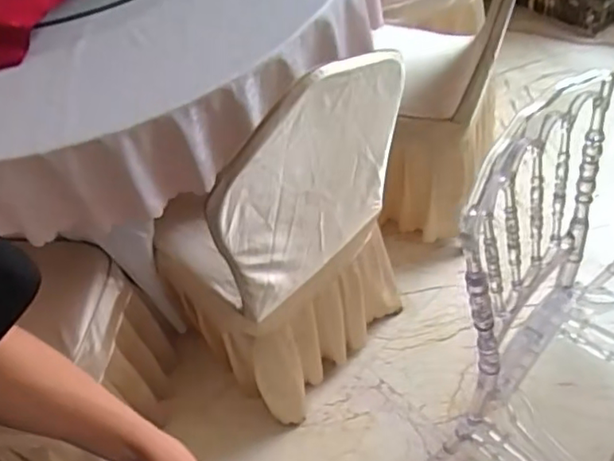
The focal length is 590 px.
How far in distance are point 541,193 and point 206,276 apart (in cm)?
74.3

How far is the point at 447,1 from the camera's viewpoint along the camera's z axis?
2.127 m

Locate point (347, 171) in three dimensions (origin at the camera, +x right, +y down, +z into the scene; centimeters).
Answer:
(7.4, -10.7, 106.8)

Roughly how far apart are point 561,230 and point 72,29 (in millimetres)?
1137

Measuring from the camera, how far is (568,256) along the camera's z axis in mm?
1093

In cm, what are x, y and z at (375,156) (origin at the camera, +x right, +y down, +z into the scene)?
(13.0, -14.2, 112.9)

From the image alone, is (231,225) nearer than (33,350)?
No

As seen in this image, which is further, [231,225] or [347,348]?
[347,348]

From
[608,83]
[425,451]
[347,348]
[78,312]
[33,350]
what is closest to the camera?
[33,350]

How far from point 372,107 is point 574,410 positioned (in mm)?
1063

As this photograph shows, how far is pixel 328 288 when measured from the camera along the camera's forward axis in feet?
4.448

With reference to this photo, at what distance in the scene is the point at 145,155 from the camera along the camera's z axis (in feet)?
4.067

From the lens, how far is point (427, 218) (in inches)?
73.87

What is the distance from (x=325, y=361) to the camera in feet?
5.498

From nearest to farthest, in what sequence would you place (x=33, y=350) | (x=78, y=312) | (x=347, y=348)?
(x=33, y=350) → (x=78, y=312) → (x=347, y=348)

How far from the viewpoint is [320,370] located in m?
1.650

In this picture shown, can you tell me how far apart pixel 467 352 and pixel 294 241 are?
0.810m

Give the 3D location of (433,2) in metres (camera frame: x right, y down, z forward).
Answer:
(0.457, -0.826, 2.138)

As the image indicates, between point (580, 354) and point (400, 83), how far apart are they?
0.940 meters

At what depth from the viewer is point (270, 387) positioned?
148.4 centimetres

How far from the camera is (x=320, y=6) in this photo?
4.721 feet

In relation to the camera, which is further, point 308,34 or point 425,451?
point 425,451

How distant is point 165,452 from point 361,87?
619mm
